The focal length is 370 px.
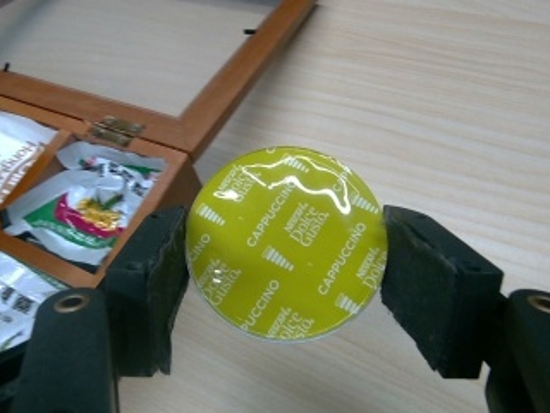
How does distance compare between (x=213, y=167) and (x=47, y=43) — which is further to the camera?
(x=47, y=43)

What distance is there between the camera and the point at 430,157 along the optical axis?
214 mm

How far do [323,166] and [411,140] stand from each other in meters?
0.154

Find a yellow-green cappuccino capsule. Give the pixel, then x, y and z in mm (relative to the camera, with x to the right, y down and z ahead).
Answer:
(286,240), at (2, 8, 84)

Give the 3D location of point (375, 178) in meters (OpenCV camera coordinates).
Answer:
(0.055, -0.016, 0.211)

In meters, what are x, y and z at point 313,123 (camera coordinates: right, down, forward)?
(0.024, -0.051, 0.233)

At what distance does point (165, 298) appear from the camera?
2.91 inches

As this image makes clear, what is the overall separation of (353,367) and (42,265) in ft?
0.448

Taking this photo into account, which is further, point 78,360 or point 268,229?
point 268,229

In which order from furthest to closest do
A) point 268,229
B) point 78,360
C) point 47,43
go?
point 47,43 > point 268,229 > point 78,360

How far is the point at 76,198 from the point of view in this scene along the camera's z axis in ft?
0.528

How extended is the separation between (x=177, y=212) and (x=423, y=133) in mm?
177

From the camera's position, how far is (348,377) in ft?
0.537

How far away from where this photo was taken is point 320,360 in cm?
16.8

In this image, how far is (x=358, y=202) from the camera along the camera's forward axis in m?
0.087

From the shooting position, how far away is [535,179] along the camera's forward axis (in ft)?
0.663

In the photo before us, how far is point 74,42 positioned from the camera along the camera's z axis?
0.956 feet

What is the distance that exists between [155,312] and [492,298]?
0.198 feet
